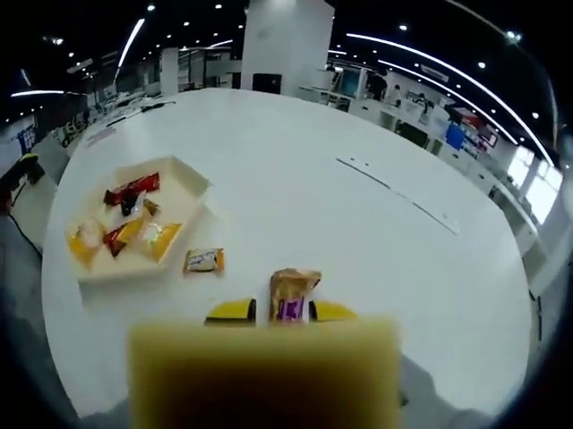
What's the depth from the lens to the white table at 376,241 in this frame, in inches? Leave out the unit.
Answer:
8.3
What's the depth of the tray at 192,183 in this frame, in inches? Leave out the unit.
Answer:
8.5
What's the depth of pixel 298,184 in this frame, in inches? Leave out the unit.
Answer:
10.9
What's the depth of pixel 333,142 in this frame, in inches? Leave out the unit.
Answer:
17.2
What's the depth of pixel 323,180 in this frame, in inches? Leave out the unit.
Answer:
11.6
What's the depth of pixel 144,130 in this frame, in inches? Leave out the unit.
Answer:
17.3
